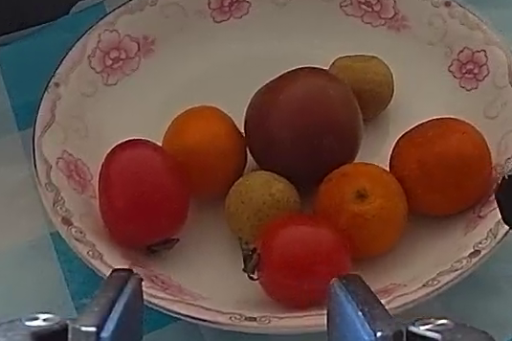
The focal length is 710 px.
Using the usual image convention with the origin at the top-left corner, which has a greater row index: the dark red-brown round fruit at pixel (303,125) or the orange fruit at pixel (362,198)?

the orange fruit

After a quarter turn to the right, which edge would the orange fruit at pixel (362,198) be closer to, the bottom or top?

bottom

